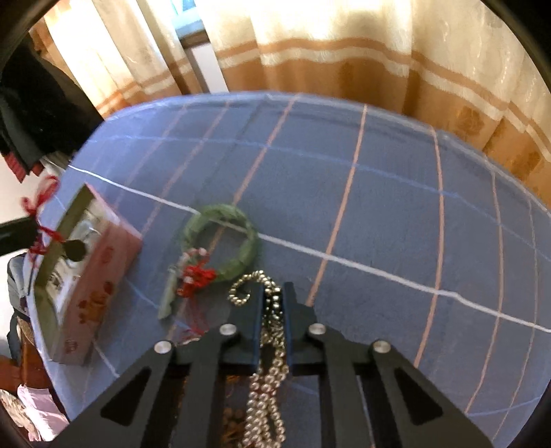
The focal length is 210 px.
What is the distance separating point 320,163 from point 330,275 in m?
0.10

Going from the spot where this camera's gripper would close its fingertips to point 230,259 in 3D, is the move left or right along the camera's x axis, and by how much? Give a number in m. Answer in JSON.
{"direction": "left", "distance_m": 0.031}

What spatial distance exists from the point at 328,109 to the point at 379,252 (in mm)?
177

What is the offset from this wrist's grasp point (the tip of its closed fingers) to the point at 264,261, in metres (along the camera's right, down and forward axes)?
(-0.005, -0.017, 0.027)

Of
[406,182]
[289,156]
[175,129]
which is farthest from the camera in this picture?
[175,129]

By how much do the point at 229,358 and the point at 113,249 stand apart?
16.4cm

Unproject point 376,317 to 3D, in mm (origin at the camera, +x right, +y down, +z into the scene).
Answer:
(72, 55, 121)

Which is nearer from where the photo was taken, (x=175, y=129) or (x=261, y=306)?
(x=261, y=306)

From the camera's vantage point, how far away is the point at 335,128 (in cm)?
19.8

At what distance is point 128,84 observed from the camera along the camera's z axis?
2.061ft

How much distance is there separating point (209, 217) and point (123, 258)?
10.2 centimetres

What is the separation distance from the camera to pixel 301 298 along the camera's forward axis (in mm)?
139

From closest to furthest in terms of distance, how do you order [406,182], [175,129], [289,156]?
[406,182] → [289,156] → [175,129]

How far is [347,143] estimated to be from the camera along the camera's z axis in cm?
18.7

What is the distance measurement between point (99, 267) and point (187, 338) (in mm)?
109

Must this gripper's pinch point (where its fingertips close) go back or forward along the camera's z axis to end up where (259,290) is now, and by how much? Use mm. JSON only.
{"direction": "back", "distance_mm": 20}

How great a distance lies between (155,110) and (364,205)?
40.6 centimetres

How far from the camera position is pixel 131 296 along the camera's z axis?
6.53 inches

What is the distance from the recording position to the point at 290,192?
0.18 m

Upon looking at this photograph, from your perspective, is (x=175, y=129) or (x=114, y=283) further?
(x=175, y=129)

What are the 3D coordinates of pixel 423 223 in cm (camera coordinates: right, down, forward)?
(12.6, -1.0, 13.9)

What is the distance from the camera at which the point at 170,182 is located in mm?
215

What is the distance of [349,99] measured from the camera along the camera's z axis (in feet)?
1.63

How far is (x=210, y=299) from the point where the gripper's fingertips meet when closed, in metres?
0.05

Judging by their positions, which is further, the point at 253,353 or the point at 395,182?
the point at 395,182

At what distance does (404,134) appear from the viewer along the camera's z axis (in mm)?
177

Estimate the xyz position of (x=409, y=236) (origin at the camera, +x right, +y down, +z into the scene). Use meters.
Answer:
(0.109, 0.001, 0.138)
